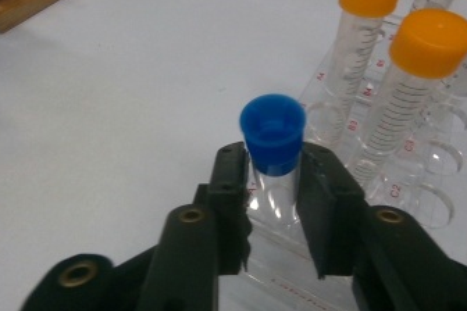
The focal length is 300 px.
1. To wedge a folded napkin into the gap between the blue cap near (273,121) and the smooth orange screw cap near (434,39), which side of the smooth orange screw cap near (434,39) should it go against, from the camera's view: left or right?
Left
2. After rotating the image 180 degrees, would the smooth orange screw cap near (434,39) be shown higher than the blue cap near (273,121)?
No
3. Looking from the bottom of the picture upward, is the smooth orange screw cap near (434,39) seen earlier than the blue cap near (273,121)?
No
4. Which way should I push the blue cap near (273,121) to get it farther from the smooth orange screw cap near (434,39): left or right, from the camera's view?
Left
